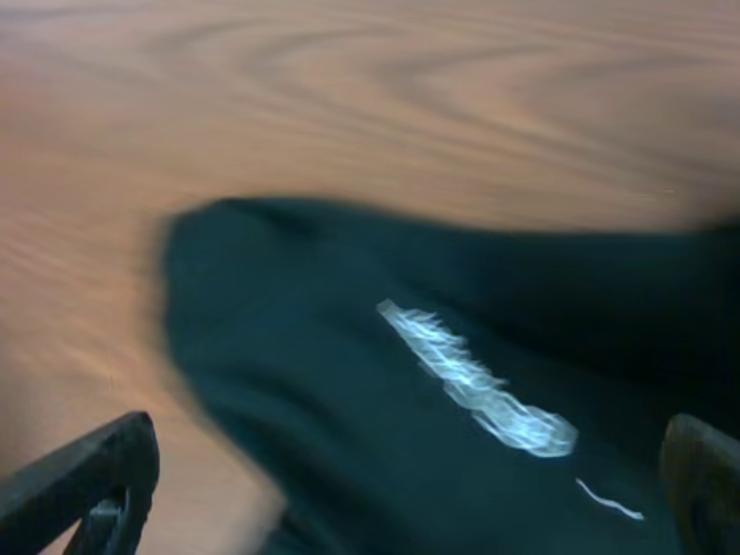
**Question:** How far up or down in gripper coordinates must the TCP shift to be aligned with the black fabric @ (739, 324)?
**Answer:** 5.6 centimetres down.

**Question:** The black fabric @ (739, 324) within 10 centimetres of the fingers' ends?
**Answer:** No.

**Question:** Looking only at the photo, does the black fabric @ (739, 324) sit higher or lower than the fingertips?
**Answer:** Higher.

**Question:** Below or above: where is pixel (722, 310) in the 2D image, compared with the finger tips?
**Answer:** Above.

